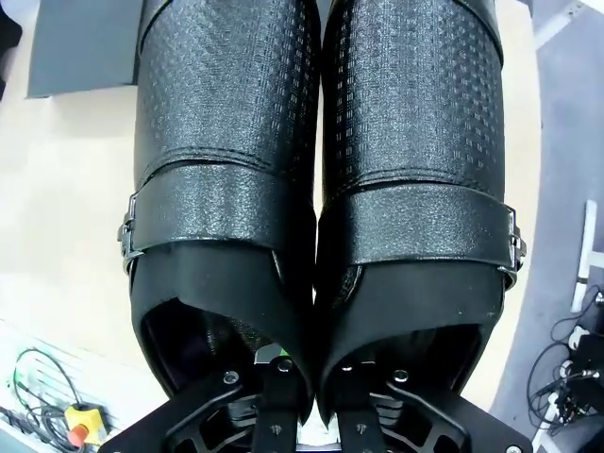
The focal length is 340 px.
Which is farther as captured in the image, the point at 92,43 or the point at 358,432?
the point at 92,43

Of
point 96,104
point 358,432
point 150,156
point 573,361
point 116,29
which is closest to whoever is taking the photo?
point 358,432

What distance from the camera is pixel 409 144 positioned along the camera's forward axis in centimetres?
9.5

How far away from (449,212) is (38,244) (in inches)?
22.22

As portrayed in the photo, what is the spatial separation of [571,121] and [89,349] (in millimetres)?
1720

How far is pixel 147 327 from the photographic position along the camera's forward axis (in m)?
0.108

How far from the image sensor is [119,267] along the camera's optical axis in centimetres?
40.4

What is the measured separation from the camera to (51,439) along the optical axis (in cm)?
57.4

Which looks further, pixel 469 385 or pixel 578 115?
pixel 578 115

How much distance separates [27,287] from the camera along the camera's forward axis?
42.9 cm

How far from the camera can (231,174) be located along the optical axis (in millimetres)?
97

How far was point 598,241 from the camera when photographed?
1.086 meters

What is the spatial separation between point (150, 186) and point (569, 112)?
1.606 m

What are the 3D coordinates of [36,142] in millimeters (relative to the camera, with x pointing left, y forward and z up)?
(428, 417, 147)

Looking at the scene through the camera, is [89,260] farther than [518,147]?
Yes

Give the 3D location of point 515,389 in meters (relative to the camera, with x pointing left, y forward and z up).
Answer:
(-0.919, 1.166, -0.673)

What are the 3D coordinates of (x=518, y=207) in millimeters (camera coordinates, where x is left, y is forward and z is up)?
(-253, 346, 31)

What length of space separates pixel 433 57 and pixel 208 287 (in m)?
0.097

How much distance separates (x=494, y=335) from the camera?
358 millimetres

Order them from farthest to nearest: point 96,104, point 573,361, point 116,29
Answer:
point 573,361
point 96,104
point 116,29

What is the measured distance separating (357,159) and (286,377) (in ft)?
0.241

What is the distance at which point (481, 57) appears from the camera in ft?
0.314

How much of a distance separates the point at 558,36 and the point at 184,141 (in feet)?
5.728
